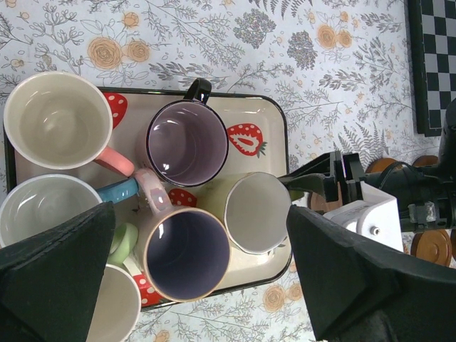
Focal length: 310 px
Prompt: Can you see if the strawberry-print tray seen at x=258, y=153 is left of the fingertips? Yes or no?
Response: No.

Prompt: How far is it from the fingertips to the purple-lined cup seen at x=182, y=147?
Response: 25.4 centimeters.

Prompt: Would the gripper still be short of the strawberry-print tray after advancing 10 centimeters in the direction it points? Yes or no?
Response: Yes.

